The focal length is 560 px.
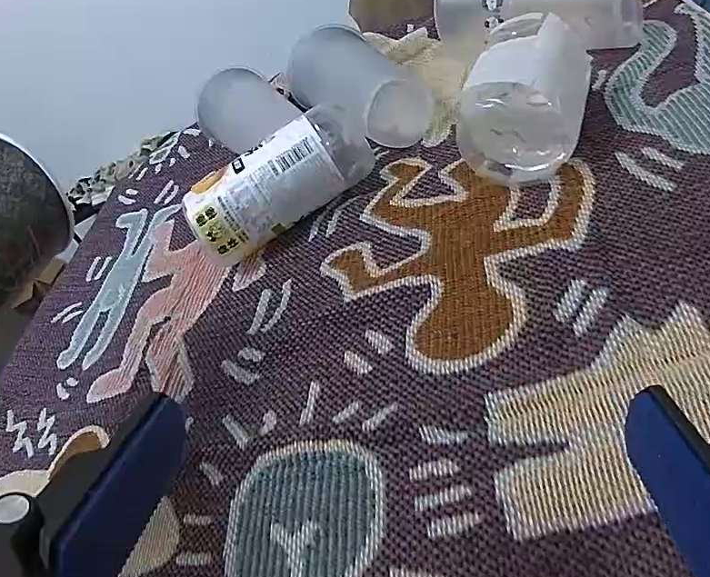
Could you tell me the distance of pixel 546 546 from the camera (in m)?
0.162

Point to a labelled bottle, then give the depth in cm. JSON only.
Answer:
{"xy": [276, 183], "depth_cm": 36.2}

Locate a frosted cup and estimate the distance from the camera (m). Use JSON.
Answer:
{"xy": [358, 83], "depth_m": 0.391}

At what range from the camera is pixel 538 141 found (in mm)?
274

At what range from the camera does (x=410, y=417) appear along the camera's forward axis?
0.228m

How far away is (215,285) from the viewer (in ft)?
1.317

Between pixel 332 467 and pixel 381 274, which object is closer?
pixel 332 467

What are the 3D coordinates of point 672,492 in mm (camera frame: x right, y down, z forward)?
(58, 40, 87)

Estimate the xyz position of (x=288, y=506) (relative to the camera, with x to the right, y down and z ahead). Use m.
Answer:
(-0.030, 0.095, 0.229)

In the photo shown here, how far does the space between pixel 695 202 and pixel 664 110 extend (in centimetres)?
8.7

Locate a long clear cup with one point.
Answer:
(540, 1)

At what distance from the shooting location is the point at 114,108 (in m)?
1.944

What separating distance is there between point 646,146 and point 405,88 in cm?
18.1

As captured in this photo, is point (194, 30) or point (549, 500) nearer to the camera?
point (549, 500)

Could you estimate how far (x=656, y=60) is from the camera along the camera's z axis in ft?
1.042

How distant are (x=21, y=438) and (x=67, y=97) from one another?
1.958 meters

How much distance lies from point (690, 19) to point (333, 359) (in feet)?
1.139

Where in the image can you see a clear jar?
(522, 110)

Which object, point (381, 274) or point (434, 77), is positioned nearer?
point (381, 274)

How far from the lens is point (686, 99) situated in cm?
27.2

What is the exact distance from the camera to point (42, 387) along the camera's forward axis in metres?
0.432
